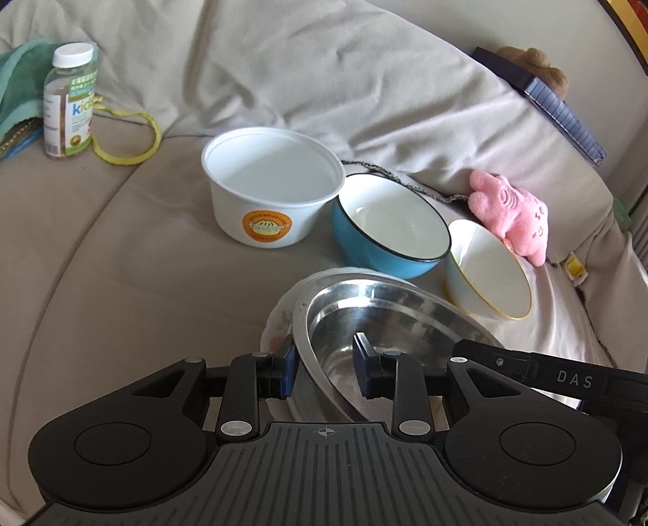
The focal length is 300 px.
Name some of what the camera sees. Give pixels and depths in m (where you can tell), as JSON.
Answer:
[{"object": "back cushion", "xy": [324, 69], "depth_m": 0.414}, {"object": "dark notebook", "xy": [547, 105], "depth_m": 0.418}, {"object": "pink plush", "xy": [510, 211], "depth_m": 0.508}, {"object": "vitamin bottle", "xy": [71, 101]}, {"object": "steel bowl", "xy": [389, 312]}, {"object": "blue bowl", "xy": [389, 223], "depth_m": 0.353}]

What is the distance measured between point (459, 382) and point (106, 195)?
0.405 m

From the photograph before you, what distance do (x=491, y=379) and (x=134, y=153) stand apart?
1.582ft

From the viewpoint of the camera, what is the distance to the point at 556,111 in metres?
0.424

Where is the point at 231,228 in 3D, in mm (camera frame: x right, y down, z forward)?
(-93, -39, 290)

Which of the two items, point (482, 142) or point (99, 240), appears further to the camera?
point (482, 142)

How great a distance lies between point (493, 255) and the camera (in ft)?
1.280

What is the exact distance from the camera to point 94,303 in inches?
8.58

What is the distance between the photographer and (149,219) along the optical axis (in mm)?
295

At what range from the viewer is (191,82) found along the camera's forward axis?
422mm

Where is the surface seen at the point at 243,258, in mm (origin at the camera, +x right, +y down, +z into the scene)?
(-83, -8, 300)

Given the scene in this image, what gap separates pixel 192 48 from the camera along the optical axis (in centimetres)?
37.5

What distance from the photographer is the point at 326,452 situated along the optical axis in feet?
0.179

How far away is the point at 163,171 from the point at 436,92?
0.458 metres

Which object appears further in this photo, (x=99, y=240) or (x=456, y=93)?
(x=456, y=93)

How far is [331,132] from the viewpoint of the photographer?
1.615ft

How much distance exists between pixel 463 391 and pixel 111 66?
65.0 centimetres

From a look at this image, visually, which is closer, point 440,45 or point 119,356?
point 119,356
